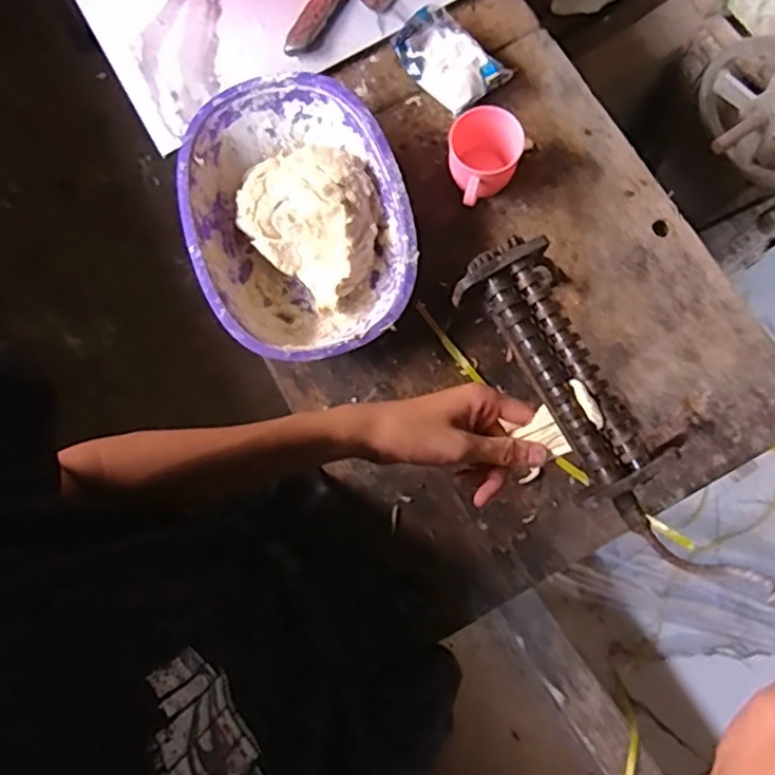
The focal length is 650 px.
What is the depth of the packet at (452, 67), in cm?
73.1
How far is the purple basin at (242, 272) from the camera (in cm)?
67.7
